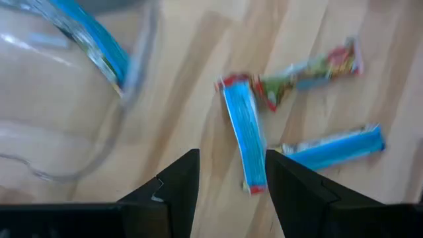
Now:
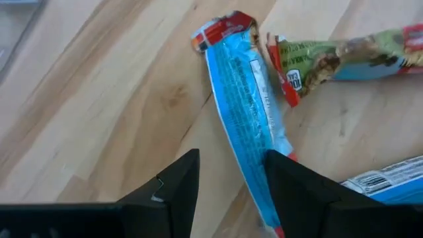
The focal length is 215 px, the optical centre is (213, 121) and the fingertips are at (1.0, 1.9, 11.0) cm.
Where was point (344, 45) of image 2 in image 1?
[293, 74]
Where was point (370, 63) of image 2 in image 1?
[313, 78]
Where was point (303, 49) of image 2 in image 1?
[274, 81]
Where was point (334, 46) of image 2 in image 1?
[288, 76]
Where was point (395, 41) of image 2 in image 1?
[323, 63]
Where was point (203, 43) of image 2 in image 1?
[221, 86]
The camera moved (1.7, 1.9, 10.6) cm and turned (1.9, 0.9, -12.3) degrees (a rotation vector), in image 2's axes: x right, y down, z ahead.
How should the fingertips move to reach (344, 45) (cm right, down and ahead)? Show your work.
Same point in image 1: (293, 74)
Lens distortion: small
With the camera's turn undone = (293, 74) rotated by (-1.9, -0.9, 12.3) degrees = (296, 99)
Shift in y = 99 − 45 = 54 px
Pixels from centre = 99 − 121 = -22 px
Depth = (focal length × move down − pixels from centre × move ahead) / shift = (215 × 1.9 − (-22) × 10.6) / 54 = (408.5 − (-233.2)) / 54 = 641.7 / 54 = 11.9 cm
Right of the camera = (x − centre x) × depth / focal length = (344 − 213) × 11.9 / 215 = 7.3 cm
Down from the camera = (y − centre y) × depth / focal length = (45 − 121) × 11.9 / 215 = -4.2 cm
Offset = (right, down, depth) − fingertips = (7.3, -4.2, 11.9) − (1.0, 1.9, 11.0) = (6.3, -6.1, 0.9) cm
Between the fingers? no
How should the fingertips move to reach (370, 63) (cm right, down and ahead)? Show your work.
Same point in image 1: (313, 78)
Lens distortion: small
With the camera's turn undone = (313, 78) rotated by (-1.9, -0.9, 12.3) degrees = (315, 107)
Shift in x = 315 − 370 = -55 px
Pixels from centre = 315 − 213 = 102 px
Depth = (focal length × move right − pixels from centre × move ahead) / shift = (215 × 1.7 − 102 × 10.6) / (-55) = (365.5 − 1081.2) / (-55) = -715.7 / (-55) = 13.0 cm
Right of the camera = (x − centre x) × depth / focal length = (370 − 213) × 13.0 / 215 = 9.5 cm
Down from the camera = (y − centre y) × depth / focal length = (63 − 121) × 13.0 / 215 = -3.5 cm
Offset = (right, down, depth) − fingertips = (9.5, -3.5, 13.0) − (1.0, 1.9, 11.0) = (8.5, -5.4, 2.0) cm
Between the fingers? no
